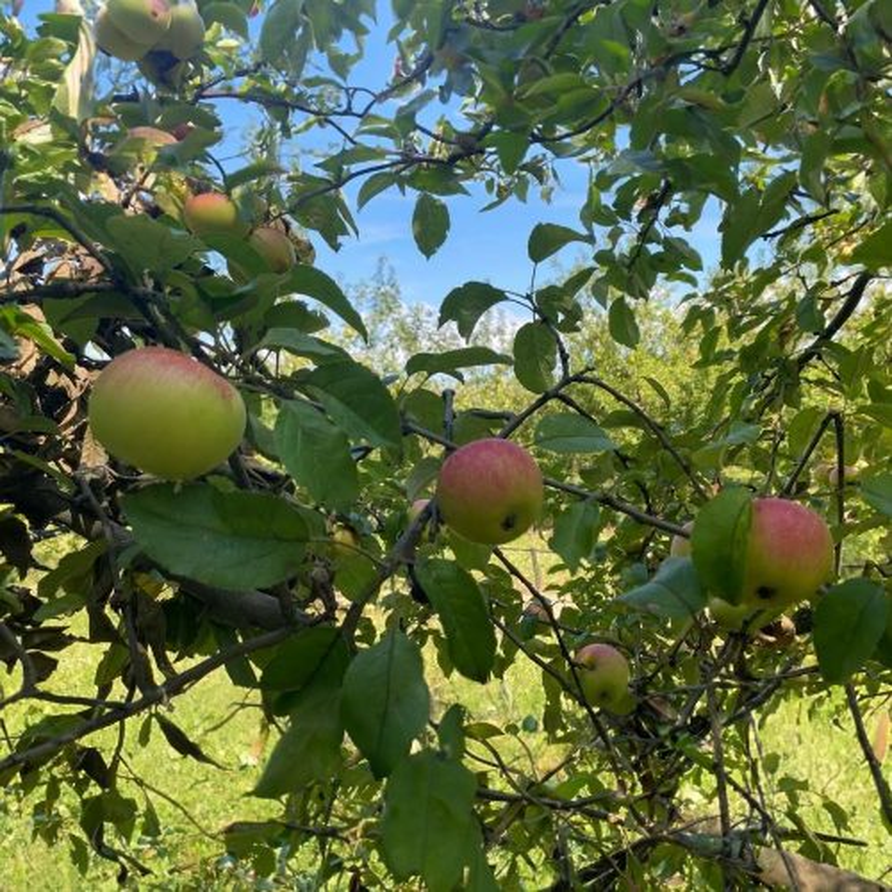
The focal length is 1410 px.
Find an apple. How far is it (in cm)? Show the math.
Pixel: (166, 412)
Edges: (93, 389), (241, 436)
Size in pixels = sqrt((241 - 93)^2 + (436 - 389)^2) = 155 px
True size: about 7.2 cm
Depth = focal length * true size / size in pixels = 1410 * 7.2 / 155 = 65.5 cm
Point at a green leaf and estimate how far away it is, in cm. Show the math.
Pixel: (218, 534)
Edges: (125, 512), (302, 552)
Size in pixels = sqrt((302 - 125)^2 + (552 - 512)^2) = 181 px
True size: about 8.0 cm
Depth = focal length * true size / size in pixels = 1410 * 8.0 / 181 = 62.3 cm
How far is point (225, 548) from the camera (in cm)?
62.1
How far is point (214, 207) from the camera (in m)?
0.959
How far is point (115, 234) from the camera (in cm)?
61.0
